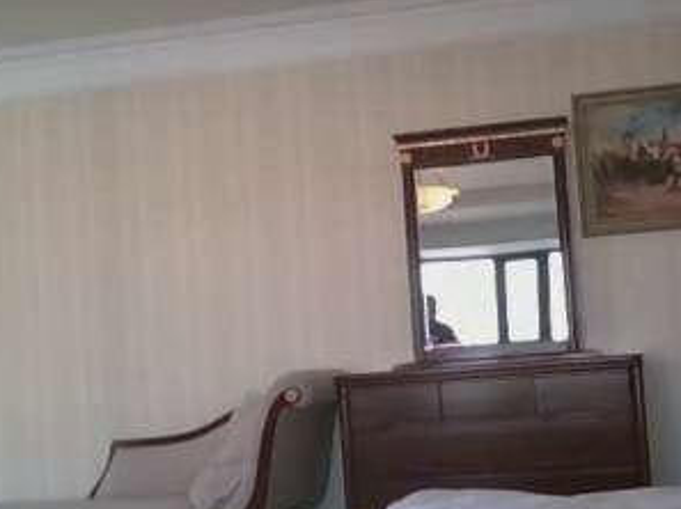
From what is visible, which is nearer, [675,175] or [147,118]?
[675,175]

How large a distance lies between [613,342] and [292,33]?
1953mm

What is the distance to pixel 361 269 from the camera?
395.0 centimetres

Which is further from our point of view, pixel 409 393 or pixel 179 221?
pixel 179 221

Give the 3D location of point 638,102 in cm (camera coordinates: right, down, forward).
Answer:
(123.9, -63.7, 369.0)

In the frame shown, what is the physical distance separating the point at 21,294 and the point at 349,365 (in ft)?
5.187

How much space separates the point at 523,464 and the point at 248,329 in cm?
142.3

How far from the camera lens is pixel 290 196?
13.359 feet

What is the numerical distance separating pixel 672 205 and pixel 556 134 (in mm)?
566

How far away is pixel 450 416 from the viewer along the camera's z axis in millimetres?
3320

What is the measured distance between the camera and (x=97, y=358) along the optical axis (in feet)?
13.901

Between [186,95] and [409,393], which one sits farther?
[186,95]

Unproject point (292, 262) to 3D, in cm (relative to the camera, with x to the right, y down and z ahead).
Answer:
(-20.1, 4.0, 403.8)

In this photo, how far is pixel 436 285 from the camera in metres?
3.823

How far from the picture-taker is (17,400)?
432.1cm

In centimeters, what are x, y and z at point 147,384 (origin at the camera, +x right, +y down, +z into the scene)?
(-84.9, 58.5, 416.1)

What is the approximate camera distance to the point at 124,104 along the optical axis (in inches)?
170.41

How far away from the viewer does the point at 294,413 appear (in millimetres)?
3324

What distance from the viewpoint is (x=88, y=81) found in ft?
14.401

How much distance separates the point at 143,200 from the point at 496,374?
6.134ft

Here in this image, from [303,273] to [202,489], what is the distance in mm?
1027
